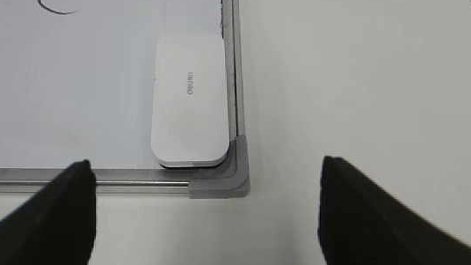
Input: Are my fingertips within 0.3 meters of the smooth white rounded eraser @ (189,100)? Yes or no?
Output: yes
